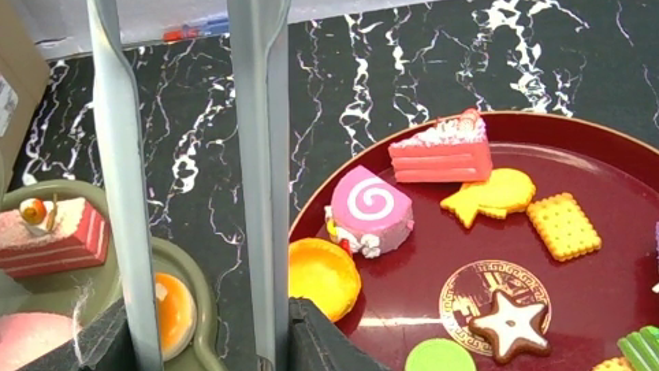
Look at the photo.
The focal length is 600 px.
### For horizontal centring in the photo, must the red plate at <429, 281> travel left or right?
Left

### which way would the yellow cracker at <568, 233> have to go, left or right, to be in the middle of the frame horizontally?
Left

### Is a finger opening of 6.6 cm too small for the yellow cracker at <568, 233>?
No

